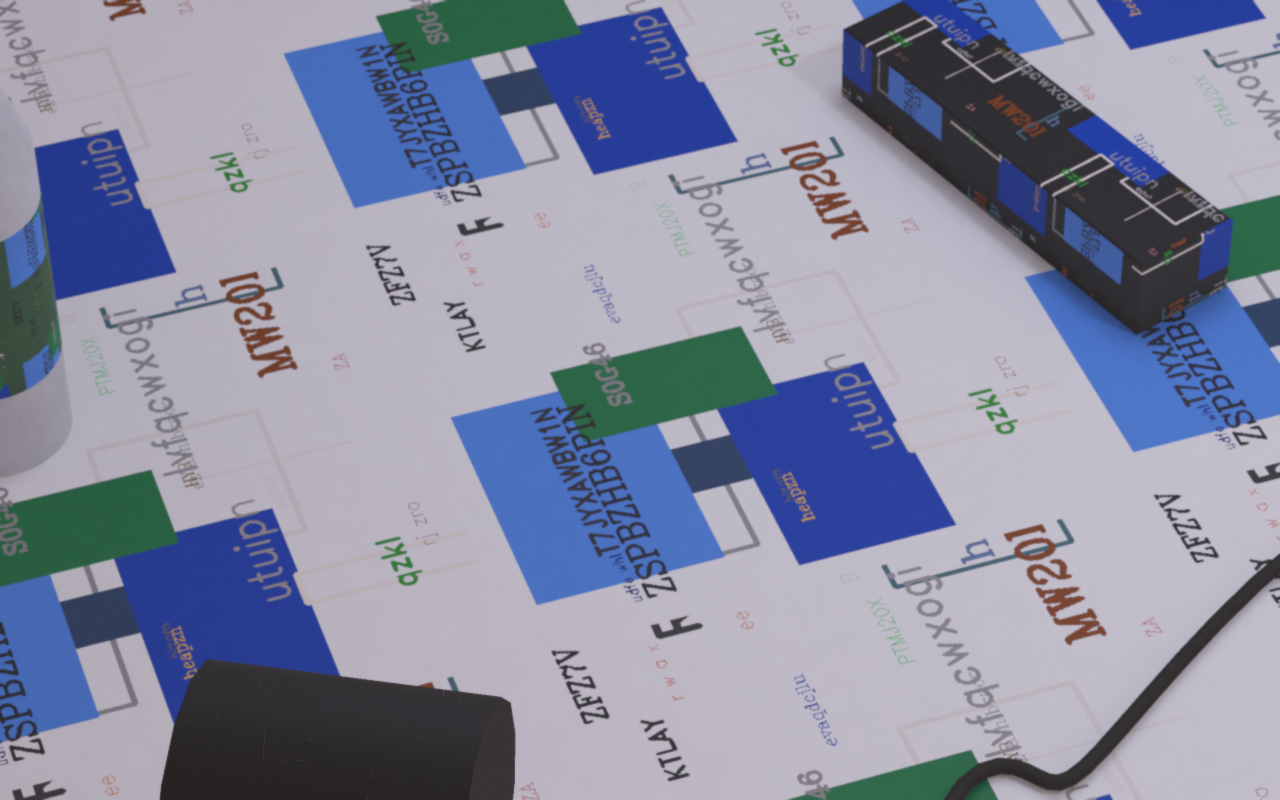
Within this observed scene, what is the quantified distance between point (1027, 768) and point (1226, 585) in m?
0.125

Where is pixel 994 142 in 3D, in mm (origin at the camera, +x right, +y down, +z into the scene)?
(143, -104, 1750)

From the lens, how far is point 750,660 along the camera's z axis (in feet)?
5.227

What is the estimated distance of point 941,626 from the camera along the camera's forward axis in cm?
160.4

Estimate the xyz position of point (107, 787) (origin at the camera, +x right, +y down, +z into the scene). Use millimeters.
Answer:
(-190, 138, 1552)

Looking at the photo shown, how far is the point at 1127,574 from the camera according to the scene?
1.623 metres

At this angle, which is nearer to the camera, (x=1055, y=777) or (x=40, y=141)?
(x=1055, y=777)

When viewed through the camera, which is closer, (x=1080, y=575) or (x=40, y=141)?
(x=1080, y=575)

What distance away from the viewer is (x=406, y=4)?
6.173 ft

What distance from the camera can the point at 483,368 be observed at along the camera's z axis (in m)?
1.711

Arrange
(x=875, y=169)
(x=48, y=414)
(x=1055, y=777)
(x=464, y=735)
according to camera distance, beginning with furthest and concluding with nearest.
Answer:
1. (x=875, y=169)
2. (x=48, y=414)
3. (x=1055, y=777)
4. (x=464, y=735)

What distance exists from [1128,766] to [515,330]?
0.325 metres

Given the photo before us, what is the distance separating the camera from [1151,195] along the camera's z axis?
67.90 inches

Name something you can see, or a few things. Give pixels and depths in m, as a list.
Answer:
- box (1037, 161): 1.741 m

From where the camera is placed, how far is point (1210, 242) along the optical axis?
1.713m

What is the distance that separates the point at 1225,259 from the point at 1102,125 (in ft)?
0.255

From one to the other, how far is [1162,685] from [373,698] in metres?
0.593

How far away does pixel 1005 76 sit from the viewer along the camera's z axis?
1.781 metres
